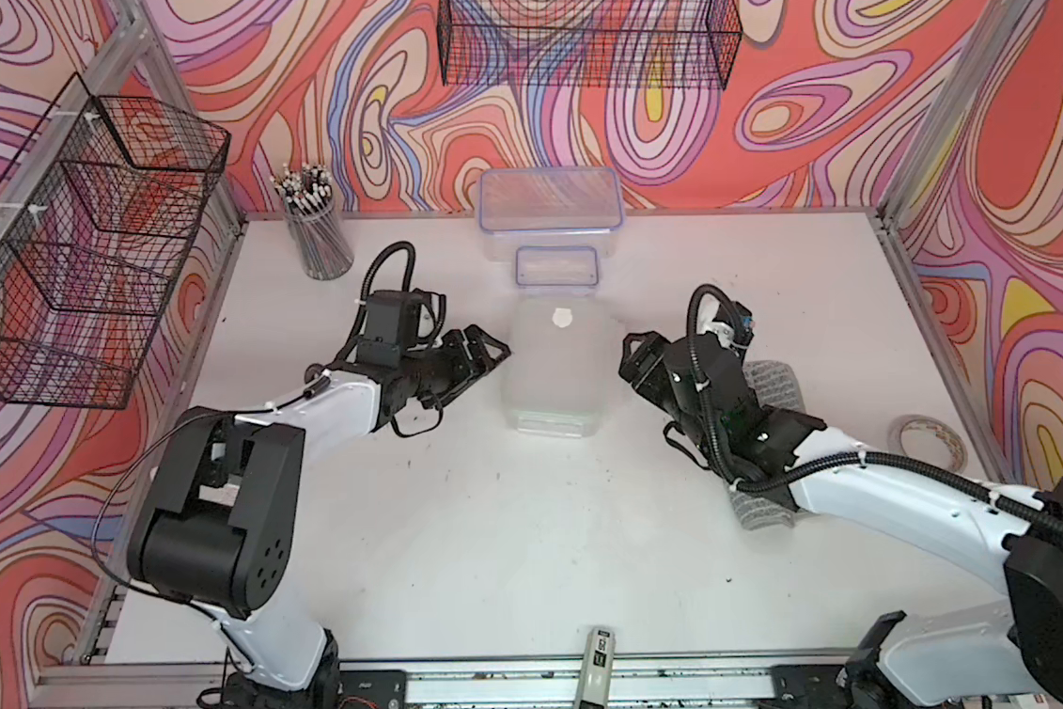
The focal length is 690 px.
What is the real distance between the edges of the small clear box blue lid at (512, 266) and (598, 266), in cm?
14.0
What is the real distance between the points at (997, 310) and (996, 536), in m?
0.638
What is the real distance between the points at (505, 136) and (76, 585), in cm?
85.2
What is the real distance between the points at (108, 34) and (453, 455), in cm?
72.4
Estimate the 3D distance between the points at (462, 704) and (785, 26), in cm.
98.2
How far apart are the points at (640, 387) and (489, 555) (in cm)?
29.7
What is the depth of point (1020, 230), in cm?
93.4
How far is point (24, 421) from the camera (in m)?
0.763
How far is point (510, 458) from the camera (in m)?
0.933
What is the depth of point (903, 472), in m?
0.534
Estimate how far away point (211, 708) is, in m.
0.731
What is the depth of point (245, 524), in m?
0.471
